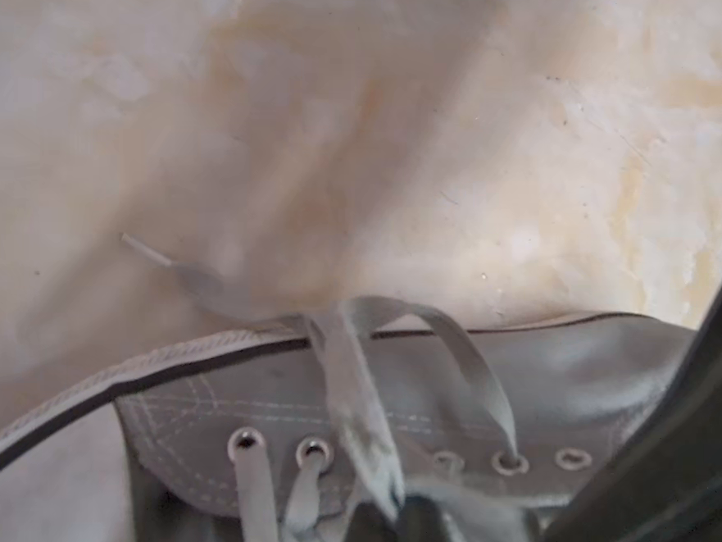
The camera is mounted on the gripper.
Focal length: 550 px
Query: quick q: point (610, 66) under 210mm from the cam? Return a boolean.
Result: false
Query: depth from camera for point (174, 51)
Roughly is fine. Reply in plain English.
Result: The depth at point (174, 51) is 196mm.
Query: depth of point (515, 117)
Roughly is fine. Reply in plain English.
Result: Point (515, 117) sits 243mm from the camera.
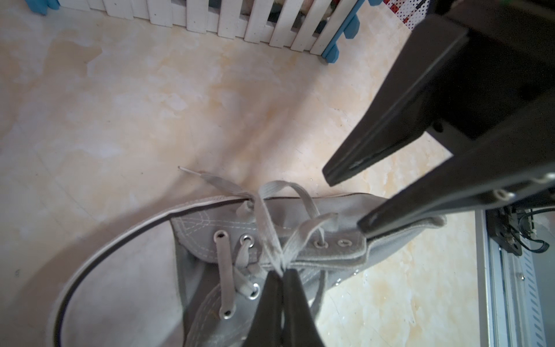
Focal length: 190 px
Query: quick q: point (262, 304) under 170mm from the cam? Return a boolean.
Result: true
Query: depth from camera for point (226, 60)
Roughly is fine. Reply in plain English.
Result: The depth at point (226, 60) is 211mm.
Query: depth of point (159, 51)
Roughly is fine. Reply in plain English.
Result: Point (159, 51) sits 183mm from the camera.
